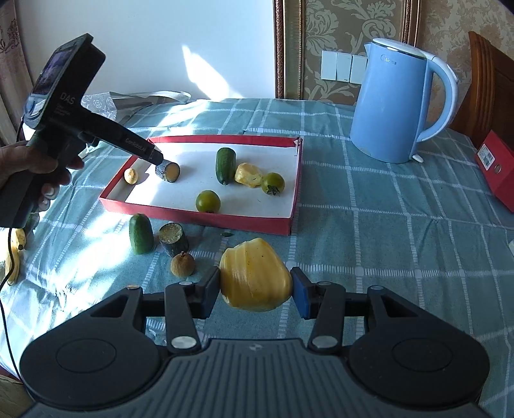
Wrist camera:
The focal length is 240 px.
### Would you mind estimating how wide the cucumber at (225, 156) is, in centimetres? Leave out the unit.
3

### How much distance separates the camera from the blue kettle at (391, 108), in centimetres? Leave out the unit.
35

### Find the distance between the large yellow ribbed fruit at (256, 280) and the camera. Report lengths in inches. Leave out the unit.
5

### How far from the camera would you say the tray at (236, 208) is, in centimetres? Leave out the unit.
35

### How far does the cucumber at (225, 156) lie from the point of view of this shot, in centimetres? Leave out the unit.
39

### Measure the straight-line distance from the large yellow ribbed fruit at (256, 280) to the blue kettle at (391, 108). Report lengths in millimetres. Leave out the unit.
401

